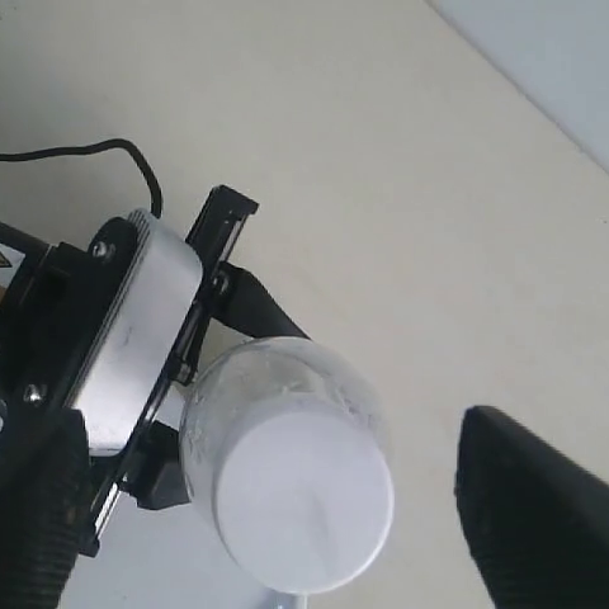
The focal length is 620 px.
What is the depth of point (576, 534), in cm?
7.6
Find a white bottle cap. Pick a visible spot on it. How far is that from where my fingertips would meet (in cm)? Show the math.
Where the fingertips would meet: pixel (277, 455), depth ≈ 12.0 cm
White bottle cap: pixel (284, 508), depth ≈ 13.8 cm
Ahead = object depth - fingertip depth = 13.8 - 12.0 = 1.8 cm
Right of the fingertips ≈ 0.2 cm
Down from the fingertips ≈ 1.7 cm
Total distance = √(ahead² + right² + down²) = √(1.8² + 0.2² + 1.7²) = 2.5 cm
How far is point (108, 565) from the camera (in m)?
0.34
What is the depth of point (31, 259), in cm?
24.1
